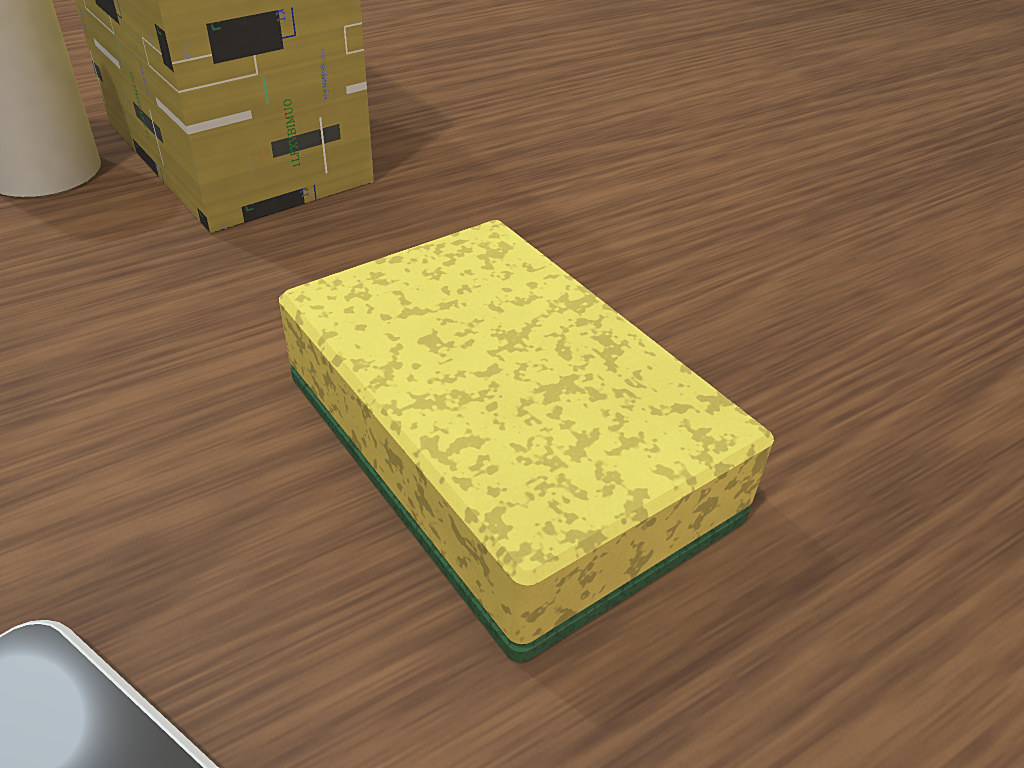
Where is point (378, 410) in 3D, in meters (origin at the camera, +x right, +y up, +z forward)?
(-0.031, -0.006, 0.199)

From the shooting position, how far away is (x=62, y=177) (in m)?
0.318

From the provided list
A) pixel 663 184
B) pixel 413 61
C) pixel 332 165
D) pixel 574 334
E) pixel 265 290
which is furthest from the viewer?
pixel 413 61

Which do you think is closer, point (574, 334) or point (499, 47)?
point (574, 334)

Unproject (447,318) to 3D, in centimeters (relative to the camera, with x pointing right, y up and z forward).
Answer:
(-1.7, 1.7, 22.5)

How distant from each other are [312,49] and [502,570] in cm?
20.3

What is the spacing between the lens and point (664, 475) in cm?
18.6

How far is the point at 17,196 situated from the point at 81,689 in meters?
0.219

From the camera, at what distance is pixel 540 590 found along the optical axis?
169 mm

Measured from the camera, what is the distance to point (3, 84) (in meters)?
0.290

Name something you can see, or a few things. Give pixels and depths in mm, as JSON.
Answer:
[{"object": "sponge", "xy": [521, 428], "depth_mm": 195}]

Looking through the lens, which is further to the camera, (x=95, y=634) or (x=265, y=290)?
(x=265, y=290)

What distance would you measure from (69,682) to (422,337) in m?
0.107

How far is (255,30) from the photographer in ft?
0.902

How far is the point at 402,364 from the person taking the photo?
21.0cm

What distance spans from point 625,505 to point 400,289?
0.091m

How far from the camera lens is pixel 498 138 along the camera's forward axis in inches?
14.58

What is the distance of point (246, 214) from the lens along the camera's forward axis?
31.0 cm
